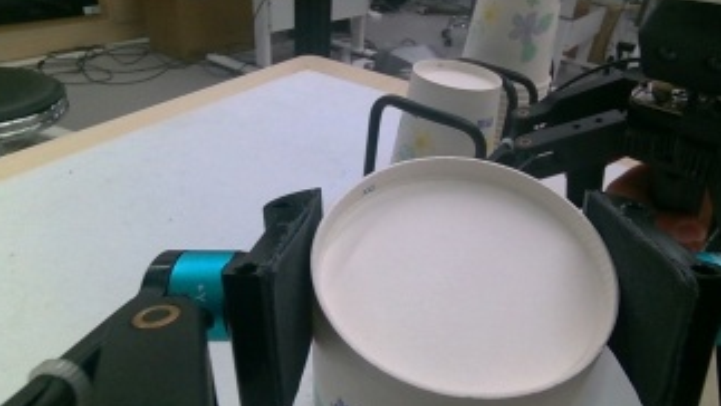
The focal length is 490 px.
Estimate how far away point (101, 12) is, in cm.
232.1
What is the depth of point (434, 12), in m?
3.76
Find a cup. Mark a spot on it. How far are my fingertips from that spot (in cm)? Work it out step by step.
Where the fingertips would meet: at (449, 252), depth ≈ 11.4 cm
Cup: at (514, 18), depth ≈ 32.3 cm
Forward = object depth − fingertip depth = 32.3 − 11.4 = 20.9 cm
Right of the fingertips ≈ 6.1 cm
Down from the fingertips ≈ -14.2 cm
Total distance = √(forward² + right² + down²) = √(20.9² + 6.1² + (-14.2)²) = 26.0 cm
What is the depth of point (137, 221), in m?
0.35
